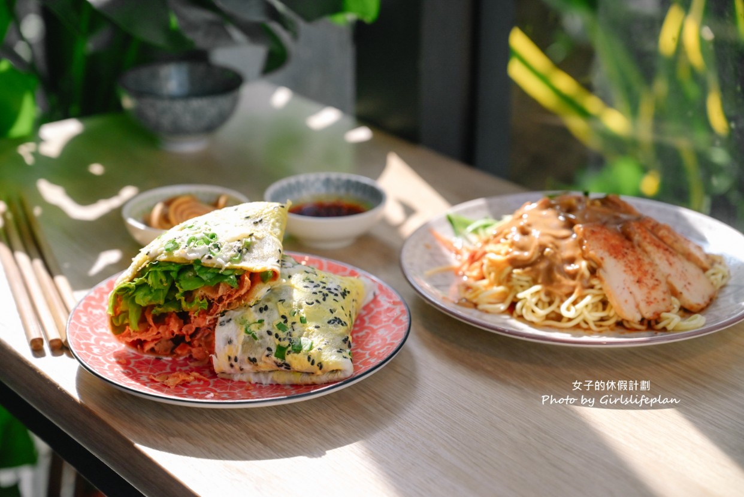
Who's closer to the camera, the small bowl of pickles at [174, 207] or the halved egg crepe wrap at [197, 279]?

the halved egg crepe wrap

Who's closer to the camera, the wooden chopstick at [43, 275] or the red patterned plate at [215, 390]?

the red patterned plate

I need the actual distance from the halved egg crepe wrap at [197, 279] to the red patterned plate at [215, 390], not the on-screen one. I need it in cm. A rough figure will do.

6 cm

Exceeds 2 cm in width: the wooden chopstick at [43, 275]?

no

